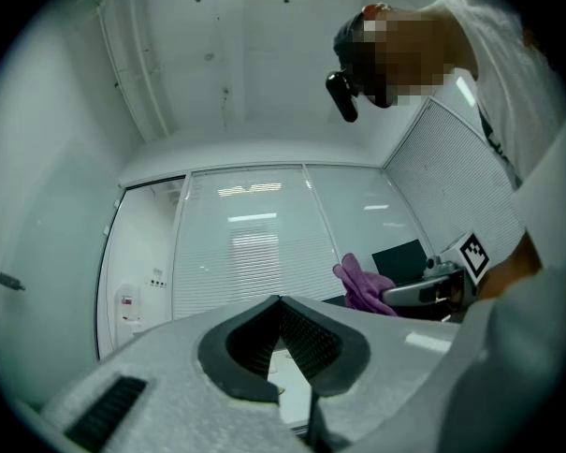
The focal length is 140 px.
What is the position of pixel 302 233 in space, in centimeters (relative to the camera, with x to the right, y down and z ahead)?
(15.9, 5.6, 112.9)

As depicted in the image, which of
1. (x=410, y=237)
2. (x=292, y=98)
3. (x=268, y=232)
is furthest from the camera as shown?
(x=292, y=98)

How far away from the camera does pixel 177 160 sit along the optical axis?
140.7 centimetres

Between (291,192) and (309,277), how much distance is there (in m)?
0.803

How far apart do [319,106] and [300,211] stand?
2.141 meters

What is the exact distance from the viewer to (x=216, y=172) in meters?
1.389

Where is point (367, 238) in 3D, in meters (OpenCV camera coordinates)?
(0.763, 0.104, 1.174)

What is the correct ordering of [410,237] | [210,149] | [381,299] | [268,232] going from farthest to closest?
1. [210,149]
2. [410,237]
3. [268,232]
4. [381,299]

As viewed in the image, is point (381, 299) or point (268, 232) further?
point (268, 232)

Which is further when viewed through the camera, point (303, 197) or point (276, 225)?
point (303, 197)

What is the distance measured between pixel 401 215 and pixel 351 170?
83.0 centimetres

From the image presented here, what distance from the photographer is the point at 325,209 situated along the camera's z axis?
1.281 meters

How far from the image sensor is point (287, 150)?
1.694m

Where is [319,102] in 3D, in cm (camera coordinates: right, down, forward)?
(63.1, -211.4, 192.5)

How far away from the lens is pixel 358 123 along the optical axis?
1950 millimetres

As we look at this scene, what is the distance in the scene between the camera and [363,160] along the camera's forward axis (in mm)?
1848

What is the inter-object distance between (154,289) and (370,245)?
3.259m

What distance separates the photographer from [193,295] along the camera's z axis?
80.2 centimetres

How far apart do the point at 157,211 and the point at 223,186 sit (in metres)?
1.951

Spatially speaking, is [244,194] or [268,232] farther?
[244,194]

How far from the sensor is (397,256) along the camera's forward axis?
92.5 centimetres

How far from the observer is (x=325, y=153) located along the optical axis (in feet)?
5.773

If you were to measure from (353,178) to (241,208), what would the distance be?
134.5cm
